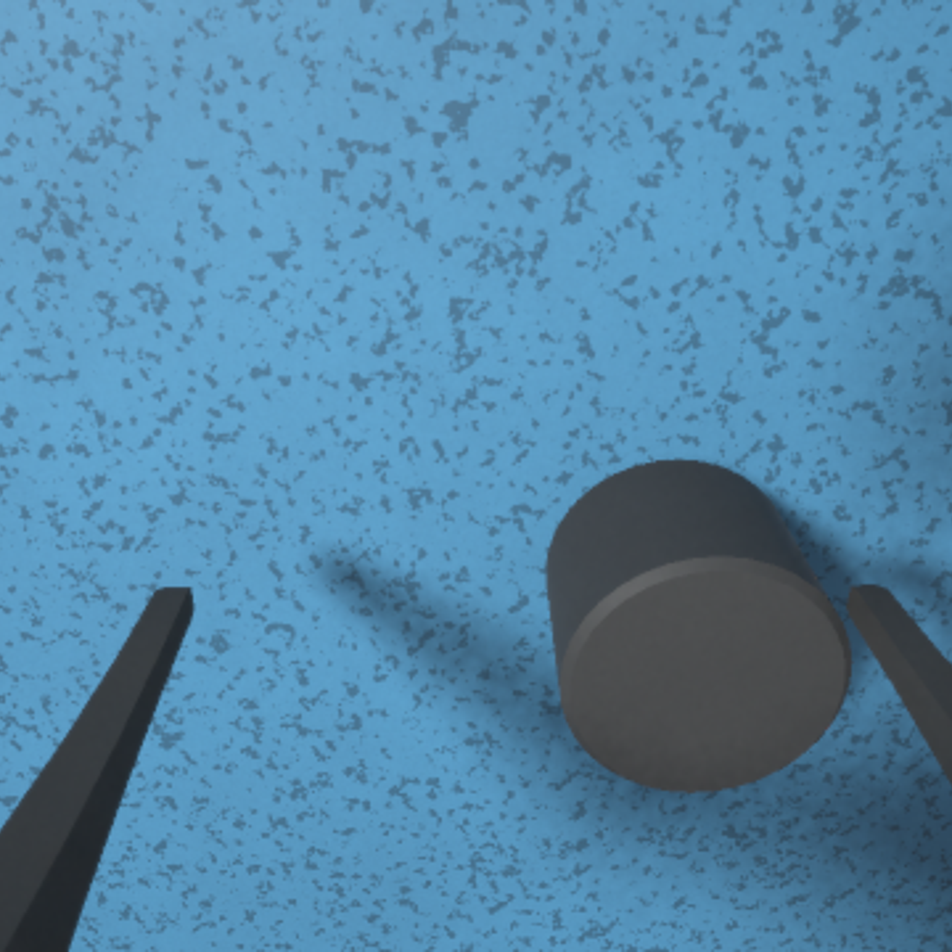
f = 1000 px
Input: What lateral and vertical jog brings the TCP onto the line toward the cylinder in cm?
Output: 2.3 cm right, 0.3 cm down
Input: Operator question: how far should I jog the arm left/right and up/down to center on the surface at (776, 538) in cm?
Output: 3.6 cm right, 0.5 cm up
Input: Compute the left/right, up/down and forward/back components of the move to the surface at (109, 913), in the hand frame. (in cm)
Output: 8.1 cm left, 9.6 cm down, 3.1 cm forward
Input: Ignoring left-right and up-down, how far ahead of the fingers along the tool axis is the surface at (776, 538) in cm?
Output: 0.7 cm
